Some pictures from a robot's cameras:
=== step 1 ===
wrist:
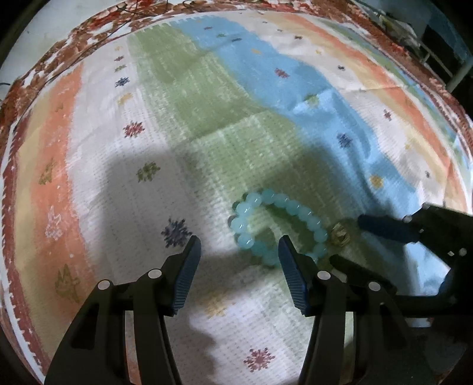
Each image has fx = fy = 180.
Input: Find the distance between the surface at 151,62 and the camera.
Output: Around 19.4 centimeters.
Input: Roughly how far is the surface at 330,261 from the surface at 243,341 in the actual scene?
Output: Around 9.0 centimeters.
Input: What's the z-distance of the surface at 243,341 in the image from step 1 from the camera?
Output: Around 10.0 centimeters.
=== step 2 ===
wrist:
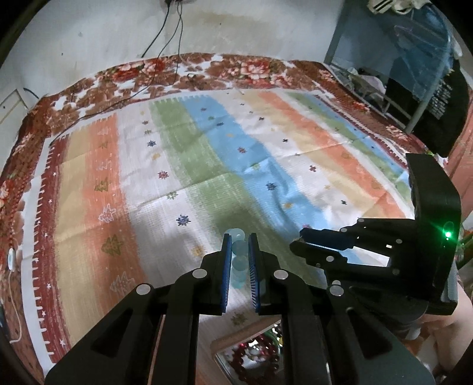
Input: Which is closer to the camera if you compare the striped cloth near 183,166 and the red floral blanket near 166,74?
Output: The striped cloth.
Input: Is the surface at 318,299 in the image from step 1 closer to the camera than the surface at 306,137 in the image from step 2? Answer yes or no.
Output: Yes.
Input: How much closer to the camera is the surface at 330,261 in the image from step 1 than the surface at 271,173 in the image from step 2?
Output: 26.5 centimeters.
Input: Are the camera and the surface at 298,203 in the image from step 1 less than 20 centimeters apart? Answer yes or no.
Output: Yes.
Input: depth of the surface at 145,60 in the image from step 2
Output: Around 64.3 centimeters.
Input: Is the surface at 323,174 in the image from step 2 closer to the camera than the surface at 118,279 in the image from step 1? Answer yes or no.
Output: No.
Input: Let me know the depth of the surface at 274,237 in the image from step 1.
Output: Around 12.8 centimeters.
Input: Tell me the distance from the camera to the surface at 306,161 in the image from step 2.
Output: Around 43.8 centimeters.
